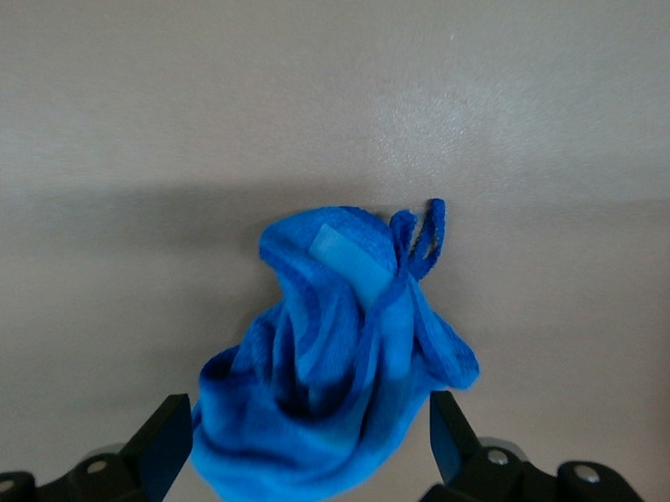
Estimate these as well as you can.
crumpled blue cloth (x, y): (335,366)
